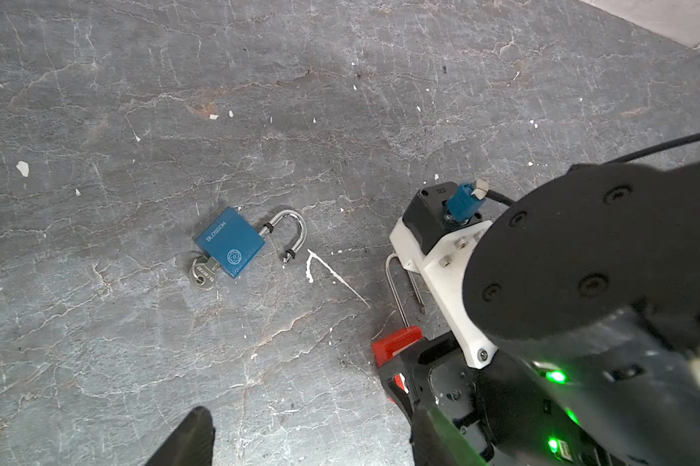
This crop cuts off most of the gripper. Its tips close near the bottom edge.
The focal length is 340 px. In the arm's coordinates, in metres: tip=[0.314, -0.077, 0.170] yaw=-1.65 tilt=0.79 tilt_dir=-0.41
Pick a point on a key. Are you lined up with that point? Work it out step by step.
Key: at (200, 277)
Going straight down, the gripper lands at: (238, 375)
Error right in the picture ~ -0.032 m
Error up in the picture ~ 0.063 m
Picture right, in the arm's axes = (cos(yaw), sin(yaw)) = (cos(-1.65), sin(-1.65)) = (-0.079, -0.997)
Picture up, in the arm's axes = (-sin(yaw), cos(yaw)) = (0.997, -0.079)
Move = error right * picture right + error up * picture up = -0.032 * (-0.079, -0.997) + 0.063 * (0.997, -0.079) = (0.065, 0.027) m
Target = tip + move = (0.314, -0.077) + (0.065, 0.027) = (0.379, -0.050) m
Distance to move = sqrt(0.065**2 + 0.027**2) = 0.070 m
Lined up (within 0.02 m)? 0.070 >= 0.02, so no
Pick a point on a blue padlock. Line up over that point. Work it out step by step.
Blue padlock: at (232, 249)
Going straight down, the gripper lands at: (238, 375)
Error right in the picture ~ -0.011 m
Error up in the picture ~ 0.081 m
Picture right, in the arm's axes = (cos(yaw), sin(yaw)) = (cos(-1.65), sin(-1.65)) = (-0.079, -0.997)
Picture up, in the arm's axes = (-sin(yaw), cos(yaw)) = (0.997, -0.079)
Move = error right * picture right + error up * picture up = -0.011 * (-0.079, -0.997) + 0.081 * (0.997, -0.079) = (0.082, 0.005) m
Target = tip + move = (0.314, -0.077) + (0.082, 0.005) = (0.396, -0.072) m
Distance to move = sqrt(0.082**2 + 0.005**2) = 0.082 m
Already lined up (within 0.02 m)? 0.082 >= 0.02, so no
